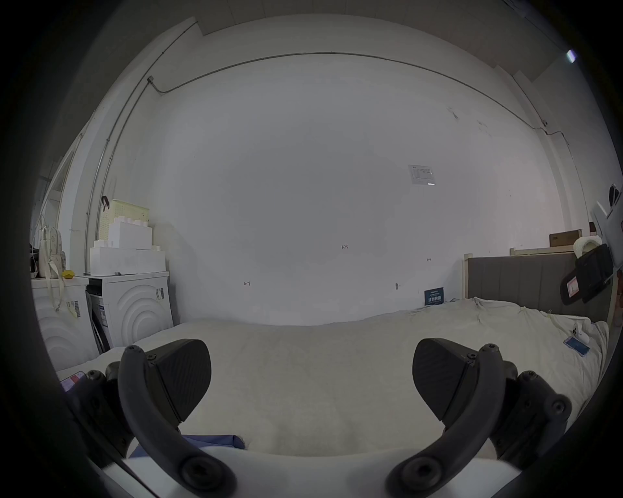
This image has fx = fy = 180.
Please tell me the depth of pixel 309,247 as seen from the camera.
About 45.5 inches.

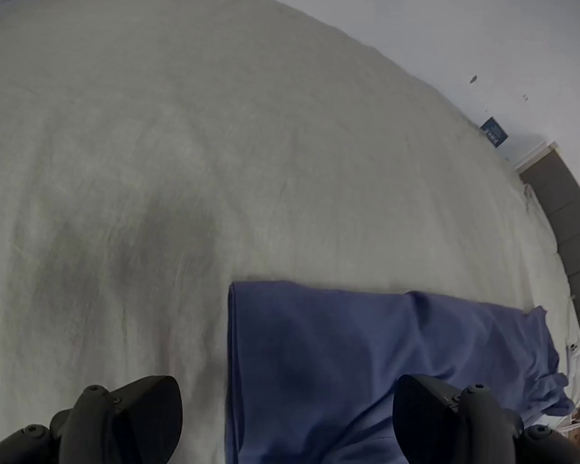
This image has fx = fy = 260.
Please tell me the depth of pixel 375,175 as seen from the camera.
About 10.0 inches.

